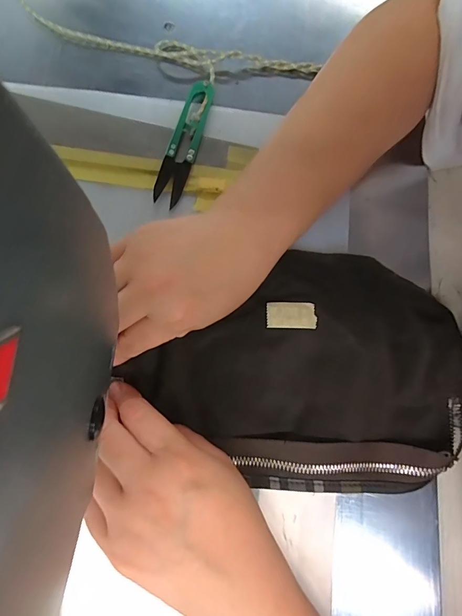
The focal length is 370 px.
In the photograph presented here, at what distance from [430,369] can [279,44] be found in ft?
0.974

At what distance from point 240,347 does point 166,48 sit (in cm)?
25.9

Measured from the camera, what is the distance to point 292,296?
0.867ft

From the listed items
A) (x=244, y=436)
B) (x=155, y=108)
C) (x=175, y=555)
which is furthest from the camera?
(x=155, y=108)

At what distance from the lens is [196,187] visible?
0.285m

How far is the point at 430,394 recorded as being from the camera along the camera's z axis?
0.255m

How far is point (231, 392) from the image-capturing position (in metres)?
0.251

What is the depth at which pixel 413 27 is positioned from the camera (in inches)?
9.50

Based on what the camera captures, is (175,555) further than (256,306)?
No

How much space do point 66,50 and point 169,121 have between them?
0.107 metres

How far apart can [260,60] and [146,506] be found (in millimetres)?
336

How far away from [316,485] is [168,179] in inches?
9.47

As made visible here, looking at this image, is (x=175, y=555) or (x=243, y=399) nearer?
(x=175, y=555)

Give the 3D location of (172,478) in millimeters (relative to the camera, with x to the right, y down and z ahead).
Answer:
(-29, 85, 183)

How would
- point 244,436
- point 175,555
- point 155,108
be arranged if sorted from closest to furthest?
point 175,555
point 244,436
point 155,108

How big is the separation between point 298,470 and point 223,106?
279mm

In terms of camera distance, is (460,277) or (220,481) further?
(460,277)

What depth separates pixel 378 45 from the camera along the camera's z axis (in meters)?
0.243

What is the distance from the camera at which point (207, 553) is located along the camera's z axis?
179mm

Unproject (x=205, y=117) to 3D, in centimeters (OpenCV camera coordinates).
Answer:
(-2.0, -15.0, 29.3)

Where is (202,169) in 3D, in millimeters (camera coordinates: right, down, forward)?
(-22, -107, 287)

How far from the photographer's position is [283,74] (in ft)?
1.024

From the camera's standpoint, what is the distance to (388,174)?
12.91 inches
